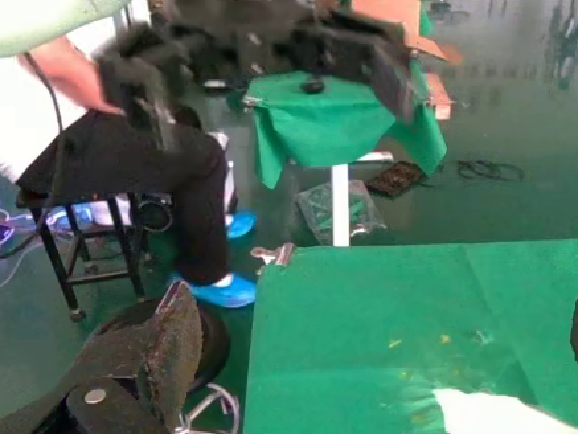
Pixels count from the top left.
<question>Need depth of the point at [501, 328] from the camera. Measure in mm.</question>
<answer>756 millimeters</answer>
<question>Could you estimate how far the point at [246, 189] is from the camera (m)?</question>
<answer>2.945 meters</answer>
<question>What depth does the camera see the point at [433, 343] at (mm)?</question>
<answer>739 millimeters</answer>
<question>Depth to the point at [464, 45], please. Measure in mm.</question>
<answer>4534 millimeters</answer>
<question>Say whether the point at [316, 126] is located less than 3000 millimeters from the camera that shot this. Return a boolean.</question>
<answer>true</answer>
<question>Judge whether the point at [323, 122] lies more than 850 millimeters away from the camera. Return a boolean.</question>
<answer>true</answer>
